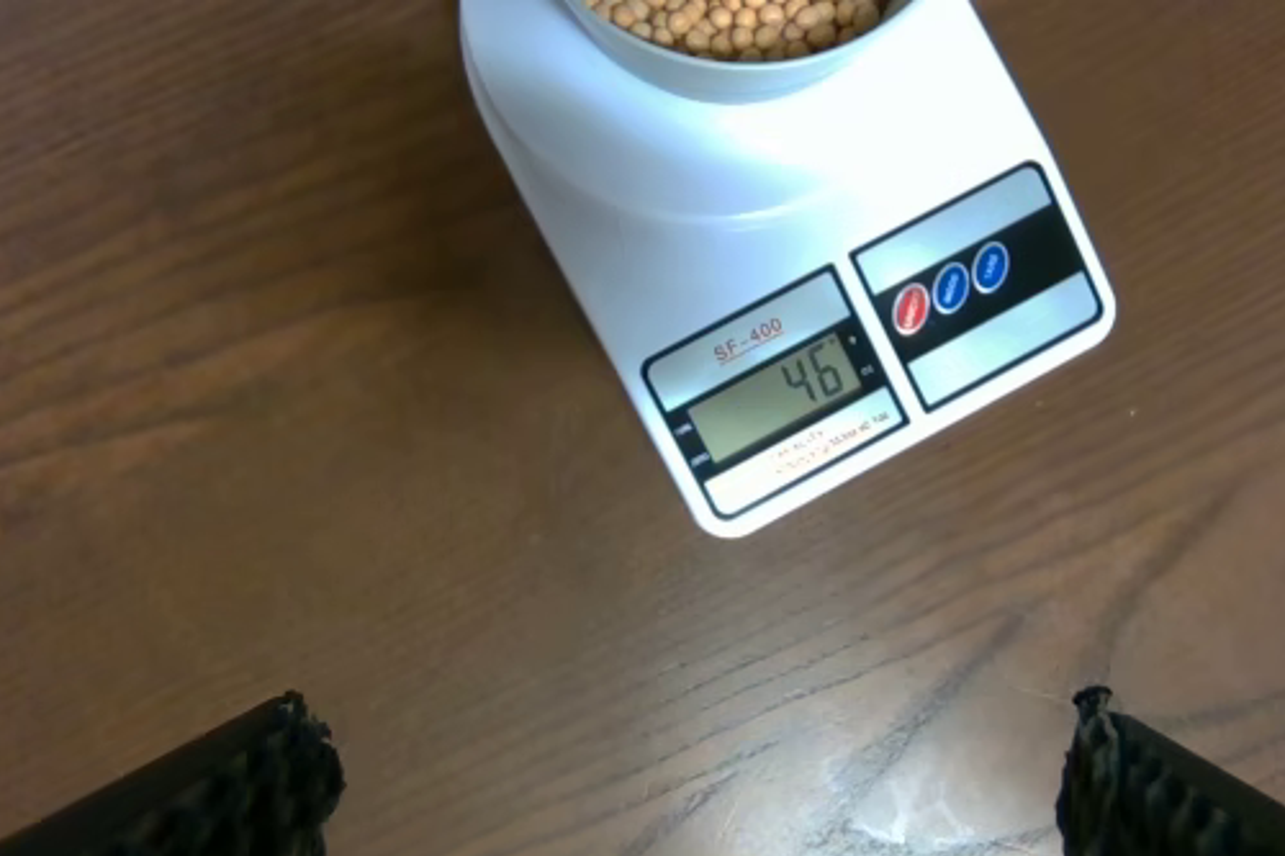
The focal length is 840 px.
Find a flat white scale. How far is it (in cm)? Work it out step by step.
Pixel: (648, 235)
Edges: (572, 286), (997, 57)
Span in the image = √((997 − 572)² + (286 − 57)²) = 483 px
Physical span ≈ 15.1 cm
Distance from the camera = focal length × physical span ÷ span in the image = 840 × 15.1 ÷ 483 = 26.3 cm
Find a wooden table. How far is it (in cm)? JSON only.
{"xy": [186, 466], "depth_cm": 26.5}
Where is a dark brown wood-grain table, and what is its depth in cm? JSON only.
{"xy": [186, 386], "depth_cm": 26.6}
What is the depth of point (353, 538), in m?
0.267
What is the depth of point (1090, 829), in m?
0.098
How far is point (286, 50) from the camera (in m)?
0.271
